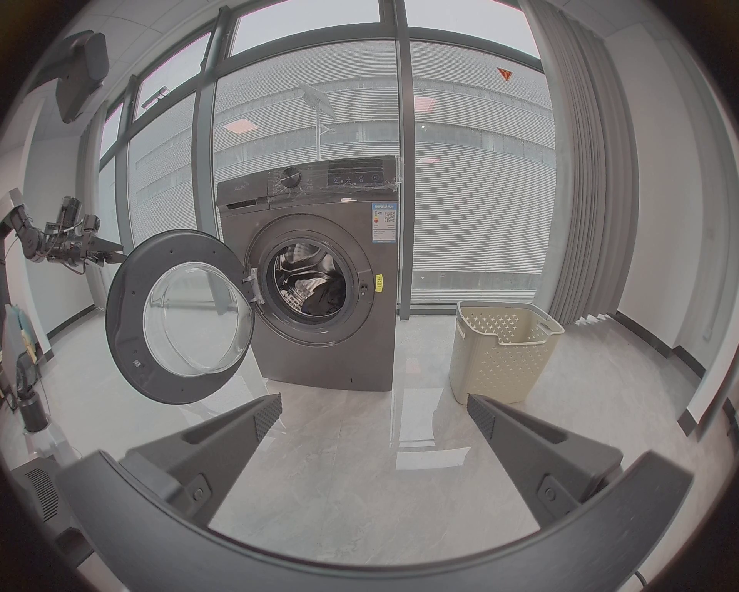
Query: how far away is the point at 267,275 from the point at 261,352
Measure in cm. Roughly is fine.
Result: ~34 centimetres
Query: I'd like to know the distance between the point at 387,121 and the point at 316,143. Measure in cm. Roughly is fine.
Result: ~47 centimetres
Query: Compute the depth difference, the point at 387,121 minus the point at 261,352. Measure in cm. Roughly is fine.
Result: ~25 centimetres
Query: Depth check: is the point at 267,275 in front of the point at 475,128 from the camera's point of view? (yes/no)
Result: yes
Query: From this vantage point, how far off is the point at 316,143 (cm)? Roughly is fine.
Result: ~107 centimetres
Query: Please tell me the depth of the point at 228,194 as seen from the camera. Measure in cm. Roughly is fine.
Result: ~51 centimetres
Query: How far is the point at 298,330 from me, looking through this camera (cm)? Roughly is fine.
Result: ~69 centimetres
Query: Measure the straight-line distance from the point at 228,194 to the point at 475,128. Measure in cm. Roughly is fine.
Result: ~133 centimetres
